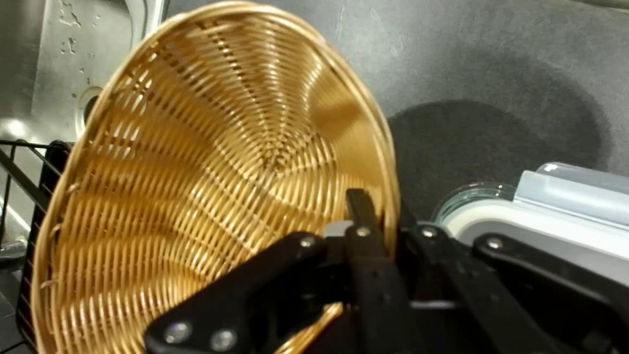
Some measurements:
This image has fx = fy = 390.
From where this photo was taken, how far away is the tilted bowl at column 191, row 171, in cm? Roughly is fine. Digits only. 23
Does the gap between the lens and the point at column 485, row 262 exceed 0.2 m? no
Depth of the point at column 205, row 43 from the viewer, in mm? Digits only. 183
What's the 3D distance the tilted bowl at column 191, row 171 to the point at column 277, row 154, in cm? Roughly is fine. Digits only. 5
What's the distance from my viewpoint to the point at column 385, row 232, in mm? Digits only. 146
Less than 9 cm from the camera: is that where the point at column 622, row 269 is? no
